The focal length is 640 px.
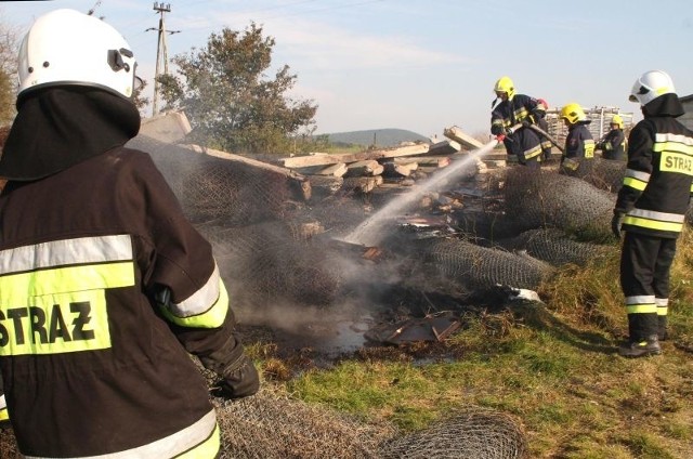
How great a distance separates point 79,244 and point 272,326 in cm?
443

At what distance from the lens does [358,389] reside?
451 cm

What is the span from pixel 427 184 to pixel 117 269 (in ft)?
30.9

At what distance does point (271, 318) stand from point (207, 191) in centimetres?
186

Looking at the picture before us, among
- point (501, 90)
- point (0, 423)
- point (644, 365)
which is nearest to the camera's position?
point (0, 423)

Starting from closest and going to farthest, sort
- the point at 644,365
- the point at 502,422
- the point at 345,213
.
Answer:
the point at 502,422 → the point at 644,365 → the point at 345,213

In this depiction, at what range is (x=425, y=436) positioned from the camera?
133 inches

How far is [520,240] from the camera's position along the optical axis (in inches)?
308

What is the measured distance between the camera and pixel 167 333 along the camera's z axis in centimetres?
179

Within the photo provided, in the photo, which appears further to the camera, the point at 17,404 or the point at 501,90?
the point at 501,90

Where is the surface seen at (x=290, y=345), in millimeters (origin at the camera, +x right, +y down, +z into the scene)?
(-484, 1009, 5535)

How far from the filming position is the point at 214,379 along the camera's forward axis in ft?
11.1

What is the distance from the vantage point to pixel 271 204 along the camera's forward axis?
754 cm

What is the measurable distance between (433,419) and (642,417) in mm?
1436

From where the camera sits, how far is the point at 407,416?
13.4 ft

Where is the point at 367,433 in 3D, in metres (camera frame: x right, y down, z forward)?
(0.11, 1.11, 3.47)

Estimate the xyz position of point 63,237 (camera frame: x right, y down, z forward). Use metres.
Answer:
(-0.73, 0.02, 1.64)

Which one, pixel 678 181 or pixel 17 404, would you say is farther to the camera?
pixel 678 181

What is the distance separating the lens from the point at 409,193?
10.1 meters

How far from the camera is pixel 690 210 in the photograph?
892cm

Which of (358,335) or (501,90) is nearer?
(358,335)

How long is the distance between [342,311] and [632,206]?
2895mm

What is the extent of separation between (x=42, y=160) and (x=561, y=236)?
6690mm
